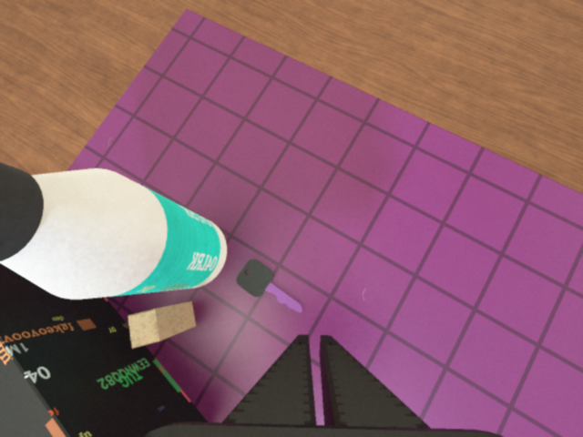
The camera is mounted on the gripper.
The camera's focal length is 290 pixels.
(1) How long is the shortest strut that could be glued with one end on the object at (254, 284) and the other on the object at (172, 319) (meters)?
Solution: 0.037 m
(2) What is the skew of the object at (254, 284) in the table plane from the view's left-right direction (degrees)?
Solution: 35°
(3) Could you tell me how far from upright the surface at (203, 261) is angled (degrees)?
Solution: 0°
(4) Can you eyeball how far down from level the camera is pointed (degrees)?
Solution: 78°
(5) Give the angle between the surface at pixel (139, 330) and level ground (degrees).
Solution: 0°
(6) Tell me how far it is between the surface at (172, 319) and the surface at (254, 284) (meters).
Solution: 0.059 m
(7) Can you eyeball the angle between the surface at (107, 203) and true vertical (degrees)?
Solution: 25°
